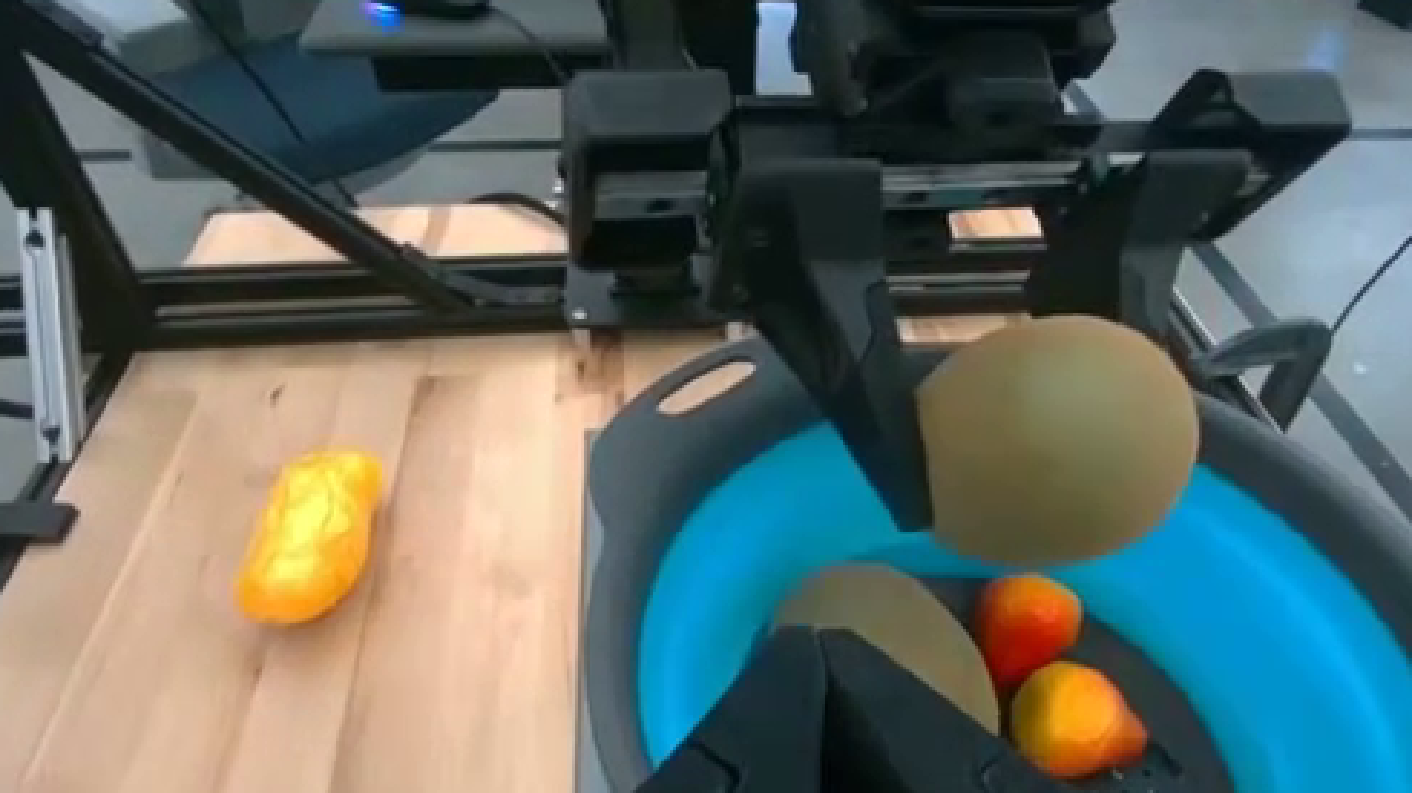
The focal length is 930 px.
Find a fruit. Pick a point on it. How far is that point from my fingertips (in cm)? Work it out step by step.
Where the fingertips would meet: pixel (833, 659), depth ≈ 10.9 cm
Fruit: pixel (1079, 731), depth ≈ 25.9 cm
Forward = object depth - fingertip depth = 25.9 - 10.9 = 15.0 cm
Right of the fingertips ≈ 8.4 cm
Down from the fingertips ≈ 4.6 cm
Total distance = √(forward² + right² + down²) = √(15.0² + 8.4² + 4.6²) = 17.8 cm
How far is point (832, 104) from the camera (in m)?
0.208
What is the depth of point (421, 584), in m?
0.499
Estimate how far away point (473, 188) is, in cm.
239.8
